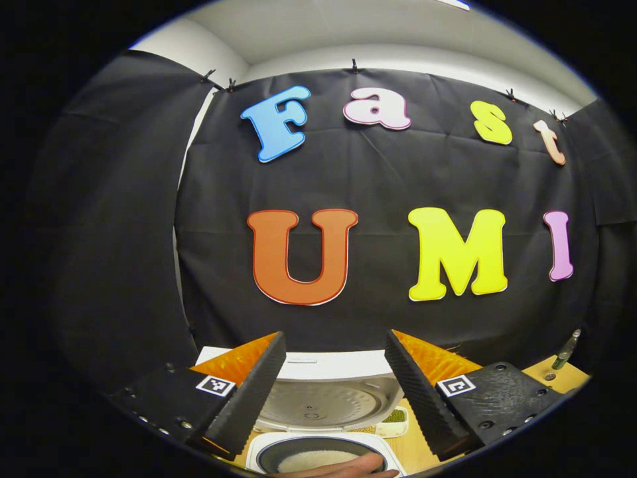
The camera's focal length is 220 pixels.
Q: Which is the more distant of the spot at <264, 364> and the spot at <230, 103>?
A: The spot at <230, 103>
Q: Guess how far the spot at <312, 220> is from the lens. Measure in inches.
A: About 22.4 inches
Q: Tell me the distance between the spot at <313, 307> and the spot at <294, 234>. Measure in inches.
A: About 8.9 inches
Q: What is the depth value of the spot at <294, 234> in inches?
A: About 22.5 inches
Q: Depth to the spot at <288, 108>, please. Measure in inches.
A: About 23.9 inches
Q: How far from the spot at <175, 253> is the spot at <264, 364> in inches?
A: About 24.5 inches
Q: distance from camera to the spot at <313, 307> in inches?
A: About 20.8 inches
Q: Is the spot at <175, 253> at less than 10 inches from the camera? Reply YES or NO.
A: NO
